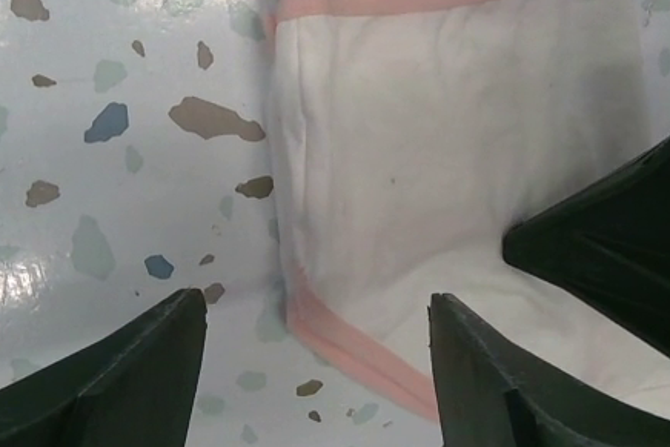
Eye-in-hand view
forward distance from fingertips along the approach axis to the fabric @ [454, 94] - 10.0 centimeters
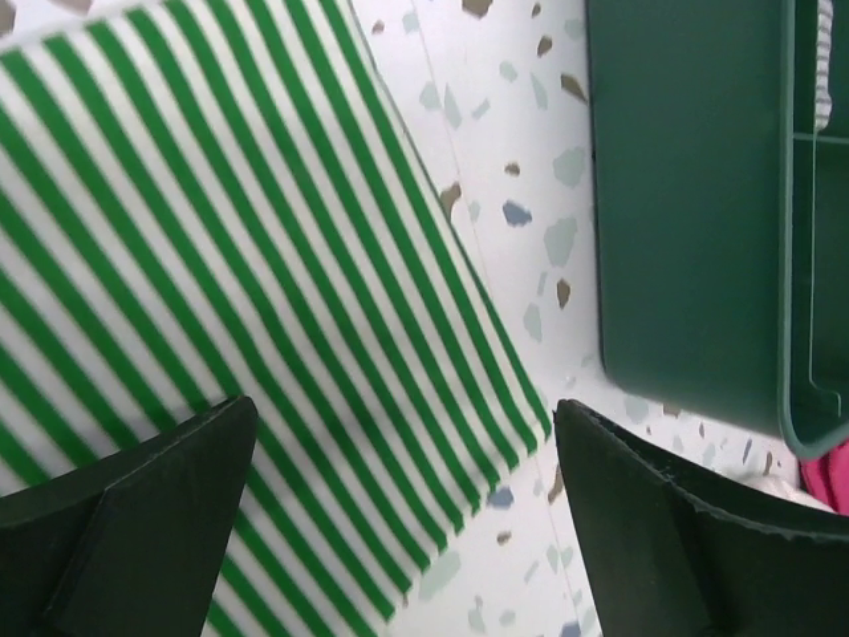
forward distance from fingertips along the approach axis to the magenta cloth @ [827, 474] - 8.1 centimeters
